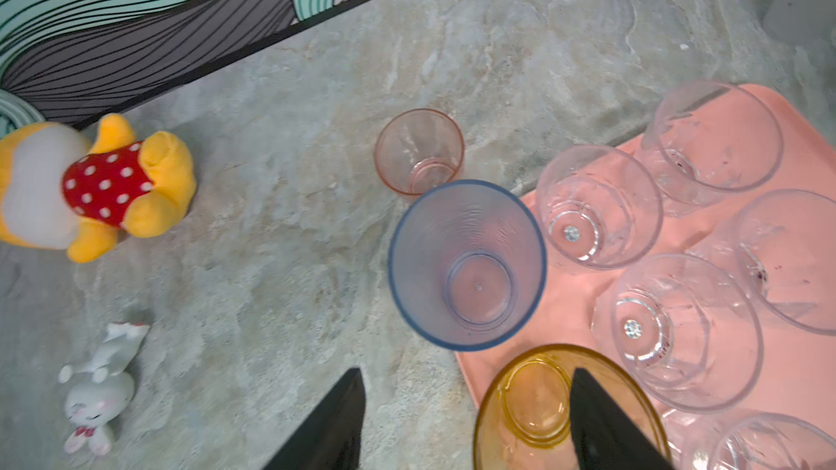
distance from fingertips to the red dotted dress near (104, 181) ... 40 centimetres.
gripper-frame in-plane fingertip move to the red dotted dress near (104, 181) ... 33 centimetres to the left and 5 centimetres down.
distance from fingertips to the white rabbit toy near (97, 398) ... 37 centimetres.
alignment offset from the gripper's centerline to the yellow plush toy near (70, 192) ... 36 centimetres to the left and 6 centimetres down.
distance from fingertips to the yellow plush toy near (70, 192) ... 43 centimetres.
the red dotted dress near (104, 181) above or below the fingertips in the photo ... Above.
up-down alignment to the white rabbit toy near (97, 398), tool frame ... 18 centimetres down.
